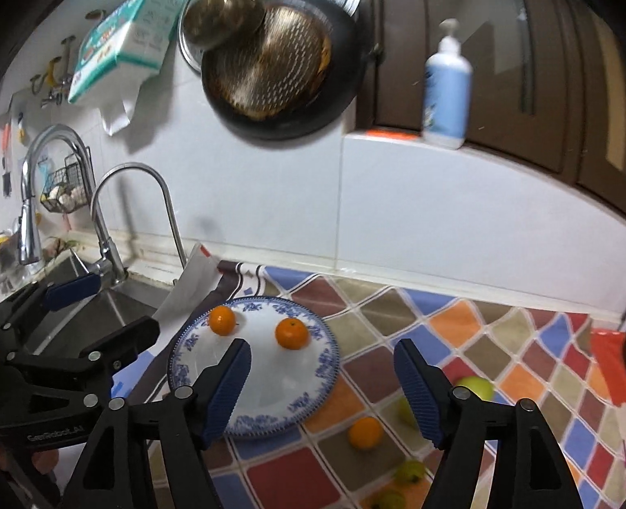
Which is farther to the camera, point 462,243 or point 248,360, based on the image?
point 462,243

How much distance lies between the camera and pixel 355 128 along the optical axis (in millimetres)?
335

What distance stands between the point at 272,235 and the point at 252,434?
0.291 meters

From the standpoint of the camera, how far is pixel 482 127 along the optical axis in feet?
0.922

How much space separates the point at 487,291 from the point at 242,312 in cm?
38.3

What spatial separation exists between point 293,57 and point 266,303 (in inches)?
13.24

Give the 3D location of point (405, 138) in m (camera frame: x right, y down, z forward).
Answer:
(0.120, -0.155, 0.292)

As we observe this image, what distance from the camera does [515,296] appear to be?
0.312 meters

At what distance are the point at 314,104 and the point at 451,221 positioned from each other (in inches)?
9.11

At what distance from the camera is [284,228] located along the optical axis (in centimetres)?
38.8

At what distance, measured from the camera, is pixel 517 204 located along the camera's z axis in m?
0.258

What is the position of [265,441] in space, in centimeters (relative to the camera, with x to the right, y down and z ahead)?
(-5.0, 18.6, 19.9)

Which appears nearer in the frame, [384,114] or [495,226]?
[495,226]

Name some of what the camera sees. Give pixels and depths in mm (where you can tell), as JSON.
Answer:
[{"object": "cloth", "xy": [461, 318], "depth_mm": 321}, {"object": "green fruit", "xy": [477, 387]}]

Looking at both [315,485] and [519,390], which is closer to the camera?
[315,485]

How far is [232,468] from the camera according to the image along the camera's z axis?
6.60 inches

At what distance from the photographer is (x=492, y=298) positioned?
1.043 feet

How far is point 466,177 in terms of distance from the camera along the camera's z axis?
270 millimetres
